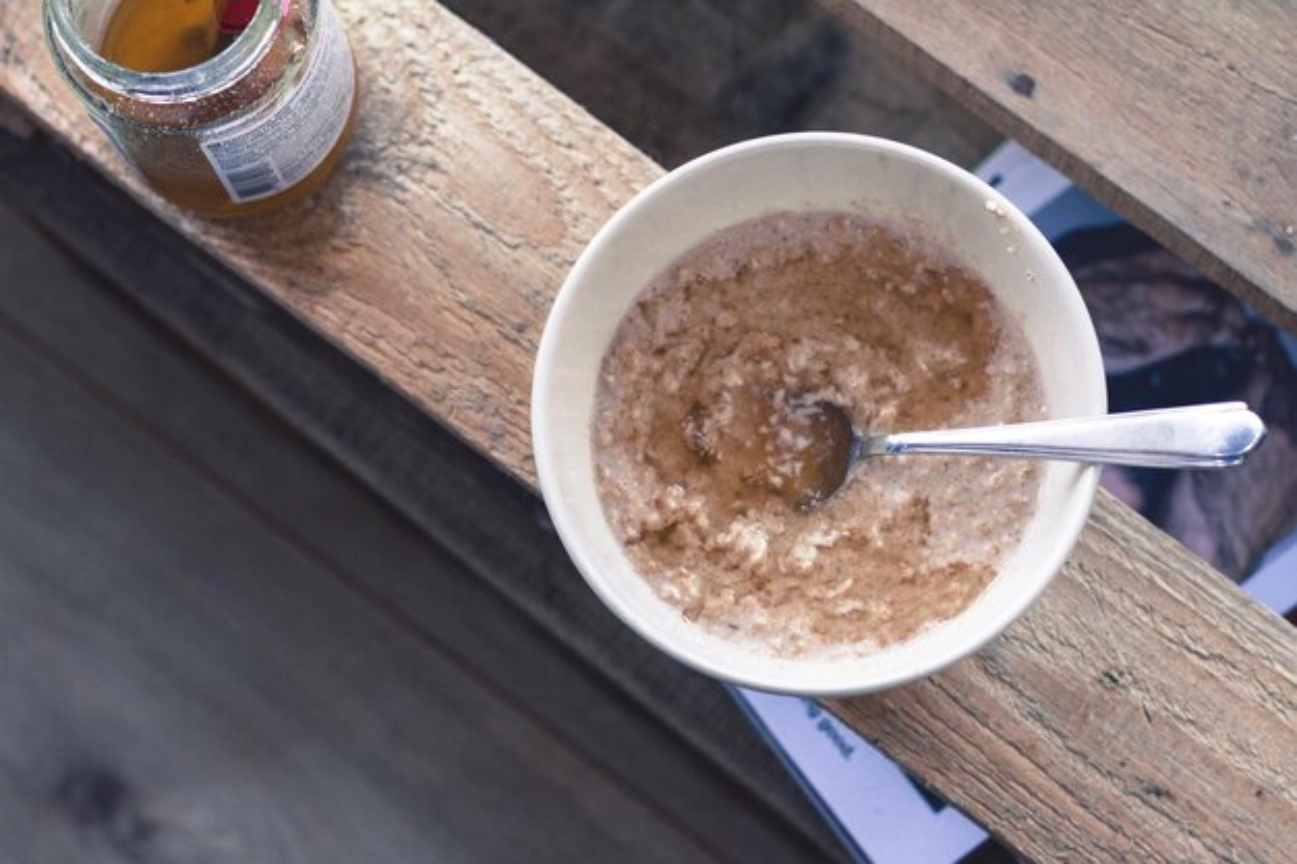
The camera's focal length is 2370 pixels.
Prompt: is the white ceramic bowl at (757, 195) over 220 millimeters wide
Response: No.

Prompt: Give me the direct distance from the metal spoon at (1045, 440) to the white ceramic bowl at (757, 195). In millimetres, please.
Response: 110 millimeters.

